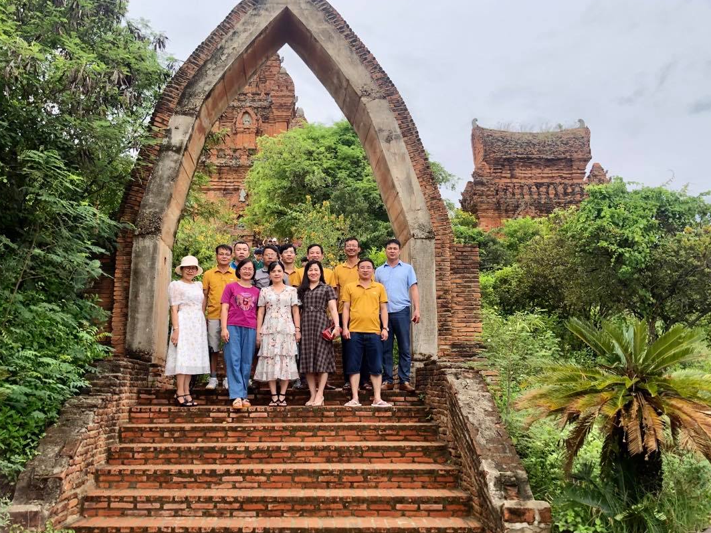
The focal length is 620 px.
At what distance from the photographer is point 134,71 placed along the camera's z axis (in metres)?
8.73

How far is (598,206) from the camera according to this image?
15169 mm

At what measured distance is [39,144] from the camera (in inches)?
251

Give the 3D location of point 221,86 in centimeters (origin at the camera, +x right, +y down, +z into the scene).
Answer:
(-196, -262, 906)

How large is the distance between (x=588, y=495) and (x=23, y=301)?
5481 mm

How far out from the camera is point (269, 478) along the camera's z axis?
18.4 feet

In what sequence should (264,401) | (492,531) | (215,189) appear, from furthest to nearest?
(215,189)
(264,401)
(492,531)

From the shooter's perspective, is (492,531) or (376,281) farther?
(376,281)

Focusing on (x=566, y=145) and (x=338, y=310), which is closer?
(x=338, y=310)

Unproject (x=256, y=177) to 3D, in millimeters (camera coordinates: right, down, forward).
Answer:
(-3589, -3219, 22453)

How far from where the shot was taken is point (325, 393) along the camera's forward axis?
719 centimetres

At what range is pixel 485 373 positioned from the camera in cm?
807

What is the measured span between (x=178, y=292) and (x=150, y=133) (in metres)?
2.95

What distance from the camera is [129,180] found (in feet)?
28.0

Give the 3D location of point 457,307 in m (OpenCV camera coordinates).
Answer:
(1.45, 0.59, 8.87)

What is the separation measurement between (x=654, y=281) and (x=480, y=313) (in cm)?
719

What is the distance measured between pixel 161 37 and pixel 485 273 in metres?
14.3

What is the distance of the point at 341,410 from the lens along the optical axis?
6.57m

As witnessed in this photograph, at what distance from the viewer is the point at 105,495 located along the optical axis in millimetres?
5237

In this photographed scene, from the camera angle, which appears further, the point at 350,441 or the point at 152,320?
the point at 152,320

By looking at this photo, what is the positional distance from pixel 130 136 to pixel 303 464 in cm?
495

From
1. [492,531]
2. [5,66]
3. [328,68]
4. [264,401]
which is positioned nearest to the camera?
[492,531]

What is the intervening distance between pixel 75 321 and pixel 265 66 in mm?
26100
